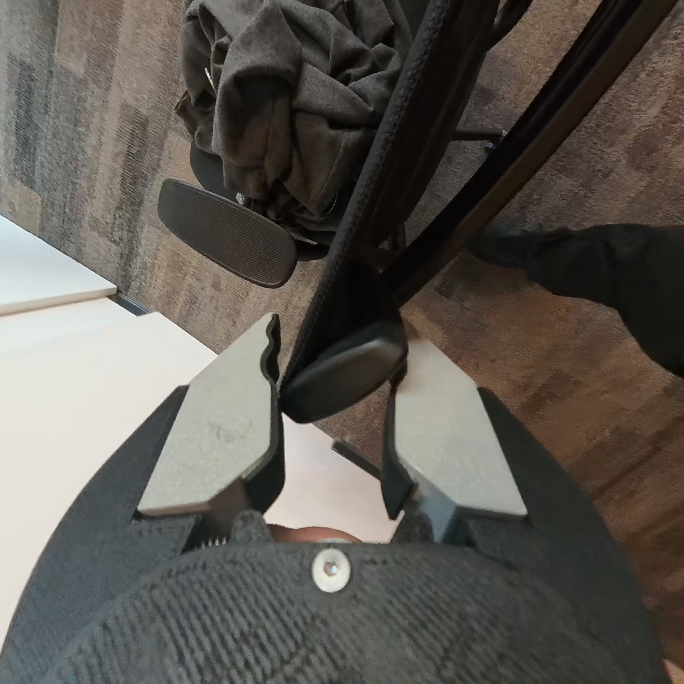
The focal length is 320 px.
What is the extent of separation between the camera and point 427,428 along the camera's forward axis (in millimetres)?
79

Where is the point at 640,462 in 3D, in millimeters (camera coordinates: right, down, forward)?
(939, 381, 1031)

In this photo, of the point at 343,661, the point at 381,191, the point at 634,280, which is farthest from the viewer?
the point at 634,280

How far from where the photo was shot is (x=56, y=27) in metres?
1.092

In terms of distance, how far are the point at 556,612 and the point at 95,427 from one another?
104.9 cm

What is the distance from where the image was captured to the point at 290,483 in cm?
101.1

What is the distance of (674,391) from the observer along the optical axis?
0.952 metres

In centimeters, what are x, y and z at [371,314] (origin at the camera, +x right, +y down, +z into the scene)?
(1.0, -0.9, 10.9)

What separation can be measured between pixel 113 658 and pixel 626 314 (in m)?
0.682

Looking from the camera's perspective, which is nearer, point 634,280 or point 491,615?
point 491,615

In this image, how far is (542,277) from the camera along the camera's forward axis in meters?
0.750

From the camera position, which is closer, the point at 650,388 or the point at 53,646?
the point at 53,646

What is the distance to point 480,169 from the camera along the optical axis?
0.124 meters

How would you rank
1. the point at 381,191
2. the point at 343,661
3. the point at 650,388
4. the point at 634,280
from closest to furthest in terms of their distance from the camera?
the point at 343,661
the point at 381,191
the point at 634,280
the point at 650,388

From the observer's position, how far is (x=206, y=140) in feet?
1.775

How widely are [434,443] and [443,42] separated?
3.89 inches

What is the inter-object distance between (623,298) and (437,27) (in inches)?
23.78

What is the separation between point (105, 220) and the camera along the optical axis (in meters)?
1.275

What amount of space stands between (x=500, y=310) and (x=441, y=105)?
97.4 centimetres

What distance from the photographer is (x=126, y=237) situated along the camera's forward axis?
4.174ft

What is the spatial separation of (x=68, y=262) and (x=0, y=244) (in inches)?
8.39

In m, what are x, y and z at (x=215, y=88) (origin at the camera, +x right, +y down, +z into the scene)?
(-0.177, -0.350, 0.444)

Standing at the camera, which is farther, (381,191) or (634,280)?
(634,280)
